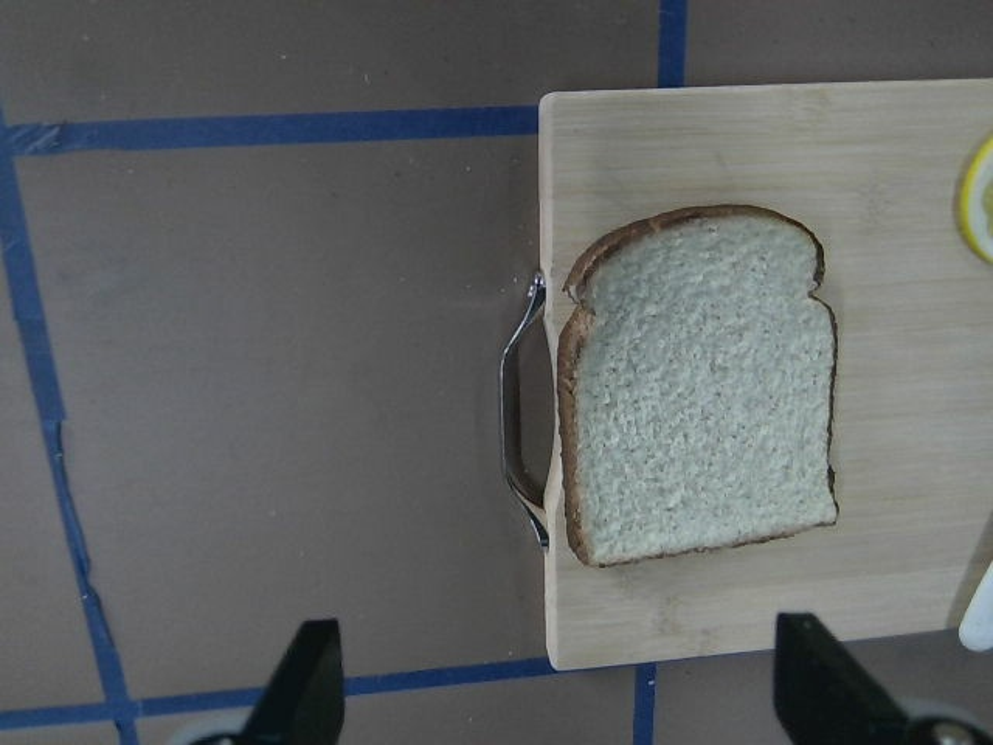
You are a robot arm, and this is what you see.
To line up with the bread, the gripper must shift right.
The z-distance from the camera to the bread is 26.5 cm.
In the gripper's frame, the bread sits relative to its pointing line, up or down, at 5.7 cm up.
